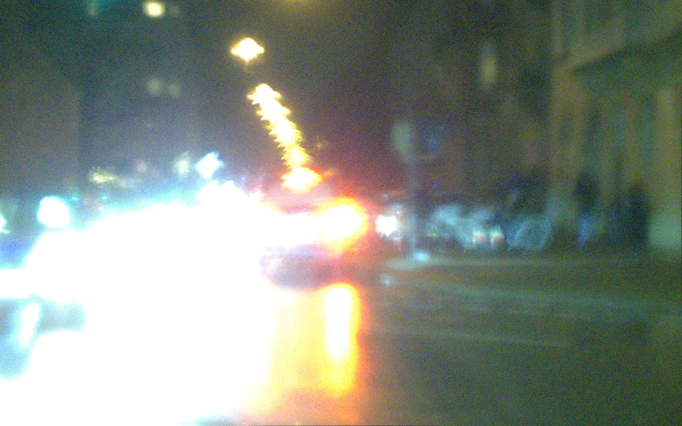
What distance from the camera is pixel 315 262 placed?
77.3 feet

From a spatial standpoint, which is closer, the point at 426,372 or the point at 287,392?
the point at 287,392

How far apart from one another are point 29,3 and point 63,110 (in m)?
6.78

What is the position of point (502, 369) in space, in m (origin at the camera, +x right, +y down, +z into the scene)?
(1.38, 1.34, 10.23)

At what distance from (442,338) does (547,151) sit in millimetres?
31618

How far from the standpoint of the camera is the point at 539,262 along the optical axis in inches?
950

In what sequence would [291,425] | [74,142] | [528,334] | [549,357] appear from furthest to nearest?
[74,142] → [528,334] → [549,357] → [291,425]

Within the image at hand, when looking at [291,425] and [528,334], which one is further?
[528,334]

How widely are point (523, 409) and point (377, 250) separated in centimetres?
2269

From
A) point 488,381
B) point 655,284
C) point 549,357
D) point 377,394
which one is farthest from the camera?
point 655,284

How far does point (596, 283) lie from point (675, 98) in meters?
9.47

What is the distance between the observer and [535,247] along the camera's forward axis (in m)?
29.0

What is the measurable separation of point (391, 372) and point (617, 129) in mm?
24117

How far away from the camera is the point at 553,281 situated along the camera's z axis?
19.2 metres

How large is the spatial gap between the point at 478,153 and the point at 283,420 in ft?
171

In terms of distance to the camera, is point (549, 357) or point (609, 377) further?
point (549, 357)

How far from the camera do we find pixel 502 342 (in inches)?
487

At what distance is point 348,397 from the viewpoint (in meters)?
8.95

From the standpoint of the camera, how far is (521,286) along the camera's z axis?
62.9 feet

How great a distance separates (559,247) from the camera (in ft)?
94.4

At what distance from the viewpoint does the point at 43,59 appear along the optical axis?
67.7 m

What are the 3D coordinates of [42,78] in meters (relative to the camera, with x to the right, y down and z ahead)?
(-16.51, -7.19, 67.82)

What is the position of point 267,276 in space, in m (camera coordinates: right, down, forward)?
(-1.38, 1.29, 23.56)
